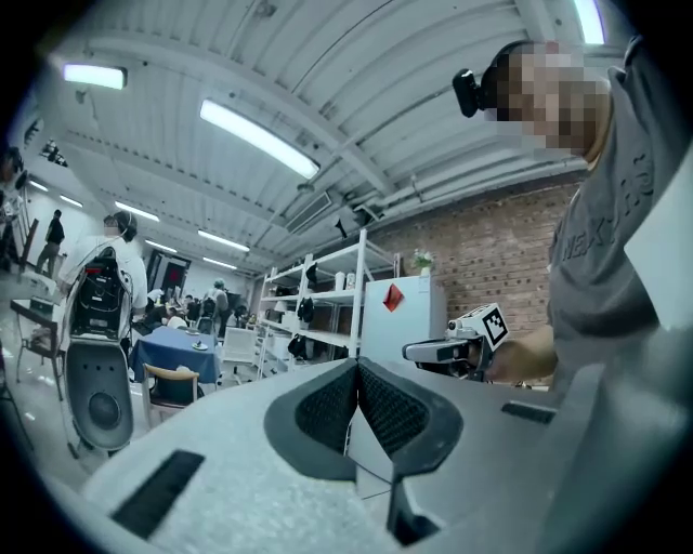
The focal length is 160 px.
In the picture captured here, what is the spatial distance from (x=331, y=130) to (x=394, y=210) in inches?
42.09

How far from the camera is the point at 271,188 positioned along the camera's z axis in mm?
2141

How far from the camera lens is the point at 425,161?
151.1 centimetres

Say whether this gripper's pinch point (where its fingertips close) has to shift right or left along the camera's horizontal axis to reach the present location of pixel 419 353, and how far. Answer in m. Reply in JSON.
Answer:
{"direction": "right", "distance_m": 0.096}

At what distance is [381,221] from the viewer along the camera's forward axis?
216.9 cm

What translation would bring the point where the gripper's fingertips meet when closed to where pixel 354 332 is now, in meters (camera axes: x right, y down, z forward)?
(0.018, 0.377, 1.100)

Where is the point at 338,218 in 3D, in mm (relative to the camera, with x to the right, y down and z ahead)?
(-162, -738, 1981)

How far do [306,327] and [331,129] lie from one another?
2.21 metres

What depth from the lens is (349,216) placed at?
7.067 feet

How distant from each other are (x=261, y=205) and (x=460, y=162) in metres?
2.98

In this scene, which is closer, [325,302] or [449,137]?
[449,137]

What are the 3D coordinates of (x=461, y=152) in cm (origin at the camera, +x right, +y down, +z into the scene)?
(115.9, -131.2, 127.0)

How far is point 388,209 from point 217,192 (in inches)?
105.35

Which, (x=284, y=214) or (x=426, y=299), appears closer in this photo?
(x=426, y=299)

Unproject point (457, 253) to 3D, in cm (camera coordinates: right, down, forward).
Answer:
(102.6, -22.2, 141.4)

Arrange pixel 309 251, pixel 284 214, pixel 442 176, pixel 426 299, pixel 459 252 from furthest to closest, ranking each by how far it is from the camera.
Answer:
pixel 309 251, pixel 284 214, pixel 459 252, pixel 442 176, pixel 426 299

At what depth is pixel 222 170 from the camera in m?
1.73

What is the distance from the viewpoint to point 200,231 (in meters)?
2.75

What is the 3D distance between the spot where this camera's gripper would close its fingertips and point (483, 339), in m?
0.23

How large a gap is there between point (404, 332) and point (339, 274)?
2.763ft

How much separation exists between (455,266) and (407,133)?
1381 mm

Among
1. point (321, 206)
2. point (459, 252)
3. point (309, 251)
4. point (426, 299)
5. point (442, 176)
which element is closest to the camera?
point (426, 299)

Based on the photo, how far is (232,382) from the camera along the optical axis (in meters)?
1.88

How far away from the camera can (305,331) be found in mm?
1697

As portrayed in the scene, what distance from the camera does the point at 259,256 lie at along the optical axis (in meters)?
4.66

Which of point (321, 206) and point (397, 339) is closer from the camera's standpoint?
point (397, 339)

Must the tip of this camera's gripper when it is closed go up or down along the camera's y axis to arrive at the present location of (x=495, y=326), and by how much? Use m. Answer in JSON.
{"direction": "down", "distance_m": 0.032}
